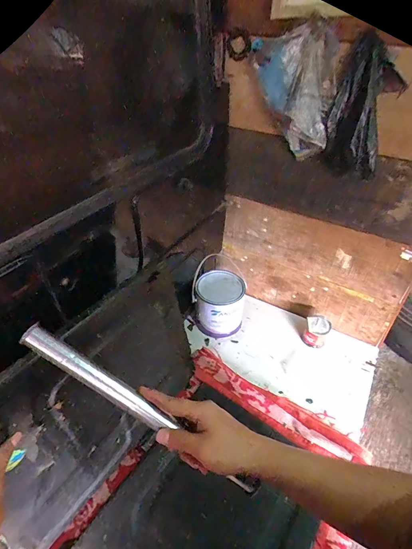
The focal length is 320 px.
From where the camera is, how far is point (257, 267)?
3.318ft

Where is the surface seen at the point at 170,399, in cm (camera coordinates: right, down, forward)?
(-4.3, 15.1, 38.2)

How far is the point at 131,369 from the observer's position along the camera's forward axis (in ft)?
2.342

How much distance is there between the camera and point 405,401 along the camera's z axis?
4.917ft

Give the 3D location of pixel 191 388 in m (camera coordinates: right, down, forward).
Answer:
(-0.037, 0.295, 0.818)

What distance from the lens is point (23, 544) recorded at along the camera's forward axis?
0.509 meters

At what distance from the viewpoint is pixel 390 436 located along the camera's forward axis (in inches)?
56.28

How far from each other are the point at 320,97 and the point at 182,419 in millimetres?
620

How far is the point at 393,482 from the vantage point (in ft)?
1.185

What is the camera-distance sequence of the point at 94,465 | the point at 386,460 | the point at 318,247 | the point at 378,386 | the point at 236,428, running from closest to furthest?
the point at 236,428 < the point at 94,465 < the point at 318,247 < the point at 386,460 < the point at 378,386

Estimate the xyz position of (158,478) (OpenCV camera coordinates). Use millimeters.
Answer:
(-97, 419, 651)

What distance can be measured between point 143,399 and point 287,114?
59.9cm

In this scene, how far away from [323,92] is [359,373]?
2.311 feet

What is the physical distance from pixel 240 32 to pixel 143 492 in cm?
95.2

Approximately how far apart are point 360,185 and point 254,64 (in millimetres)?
341

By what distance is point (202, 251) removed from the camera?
1.033 m

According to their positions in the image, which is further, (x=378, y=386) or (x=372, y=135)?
(x=378, y=386)

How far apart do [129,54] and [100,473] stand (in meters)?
0.878

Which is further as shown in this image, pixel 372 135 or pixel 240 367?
pixel 240 367

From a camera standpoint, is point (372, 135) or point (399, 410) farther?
point (399, 410)

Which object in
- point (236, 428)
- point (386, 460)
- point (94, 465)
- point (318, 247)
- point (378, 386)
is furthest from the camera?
point (378, 386)

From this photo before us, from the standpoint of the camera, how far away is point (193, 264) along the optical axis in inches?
41.73

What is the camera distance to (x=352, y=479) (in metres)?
0.359
